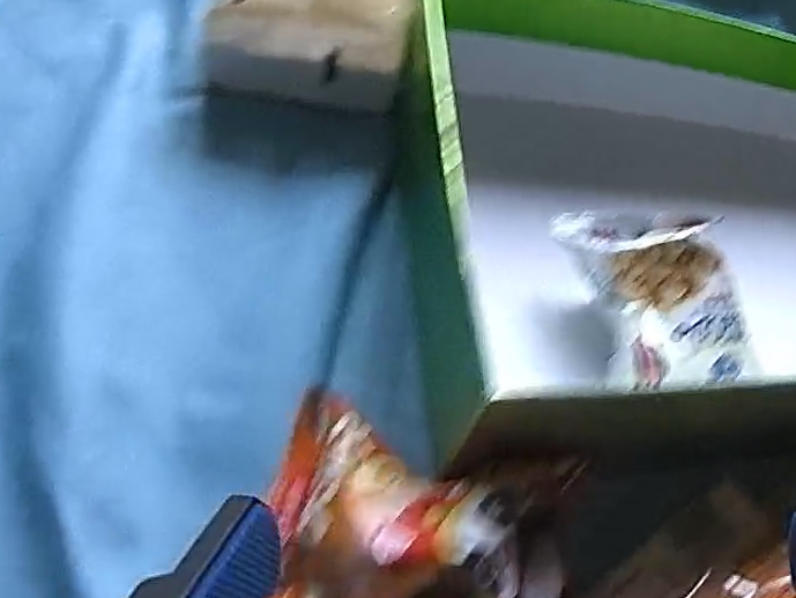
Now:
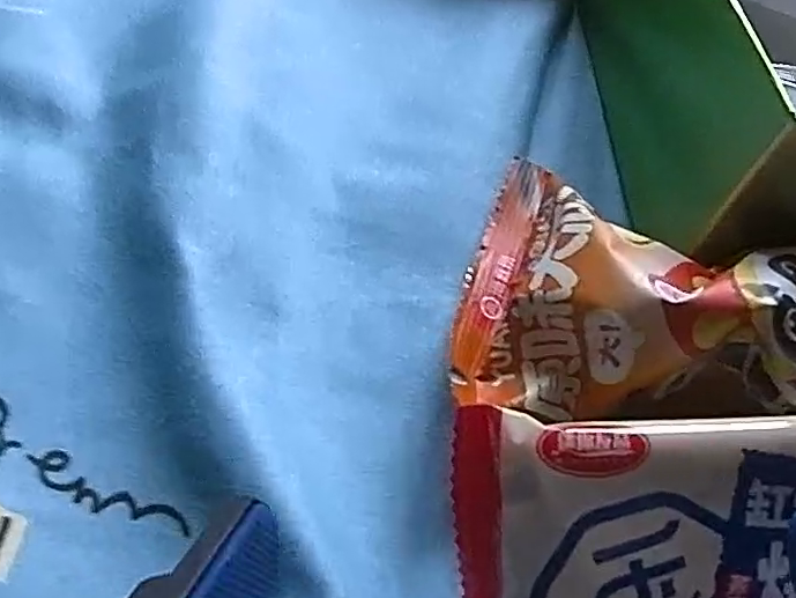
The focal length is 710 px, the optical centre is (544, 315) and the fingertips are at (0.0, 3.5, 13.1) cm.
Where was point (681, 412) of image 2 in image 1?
out of view
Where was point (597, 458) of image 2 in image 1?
out of view
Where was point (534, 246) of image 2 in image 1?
[313, 481]
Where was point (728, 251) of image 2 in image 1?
[479, 462]
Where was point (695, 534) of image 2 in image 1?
out of view
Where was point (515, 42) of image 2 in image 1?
[327, 240]
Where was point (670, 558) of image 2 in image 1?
out of view
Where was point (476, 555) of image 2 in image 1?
out of view
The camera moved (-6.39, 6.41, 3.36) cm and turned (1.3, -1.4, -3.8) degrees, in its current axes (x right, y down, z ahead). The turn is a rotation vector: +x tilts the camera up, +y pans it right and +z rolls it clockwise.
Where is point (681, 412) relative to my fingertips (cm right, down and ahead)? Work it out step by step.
Same point in image 1: out of view, so can't triangulate
Estimated depth ≈ 13.8 cm
Right of the camera = (x - centre x) * depth / focal length = (681 - 544) * 13.8 / 710 = 2.7 cm
Down from the camera = (y - centre y) * depth / focal length = (412 - 315) * 13.8 / 710 = 1.9 cm
From the fingertips = (right, down, depth) - fingertips = (2.7, 1.9, 13.8) - (0.0, 3.5, 13.1) = (2.7, -1.6, 0.7) cm
Between the fingers? maybe
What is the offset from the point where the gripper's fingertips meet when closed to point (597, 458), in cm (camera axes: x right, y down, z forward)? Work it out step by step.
Same point in image 1: out of view, so can't triangulate
Estimated depth ≈ 11.8 cm
Right of the camera = (x - centre x) * depth / focal length = (597 - 544) * 11.8 / 710 = 0.9 cm
Down from the camera = (y - centre y) * depth / focal length = (458 - 315) * 11.8 / 710 = 2.4 cm
From the fingertips = (right, down, depth) - fingertips = (0.9, 2.4, 11.8) - (0.0, 3.5, 13.1) = (0.9, -1.1, -1.3) cm
Between the fingers? maybe
